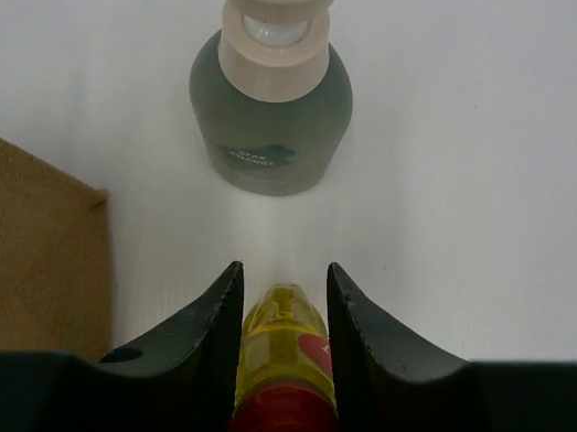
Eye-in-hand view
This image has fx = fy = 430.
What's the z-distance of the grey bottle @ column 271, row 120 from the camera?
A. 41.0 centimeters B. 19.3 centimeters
B. 19.3 centimeters
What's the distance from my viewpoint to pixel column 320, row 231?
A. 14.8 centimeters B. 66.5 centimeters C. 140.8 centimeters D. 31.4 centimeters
D. 31.4 centimeters
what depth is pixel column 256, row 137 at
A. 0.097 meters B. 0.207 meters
B. 0.207 meters
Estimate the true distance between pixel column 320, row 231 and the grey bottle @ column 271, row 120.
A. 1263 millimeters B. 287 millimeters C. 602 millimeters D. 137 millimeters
D. 137 millimeters
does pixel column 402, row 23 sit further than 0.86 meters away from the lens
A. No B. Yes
A. No
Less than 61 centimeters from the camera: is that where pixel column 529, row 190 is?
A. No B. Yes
B. Yes
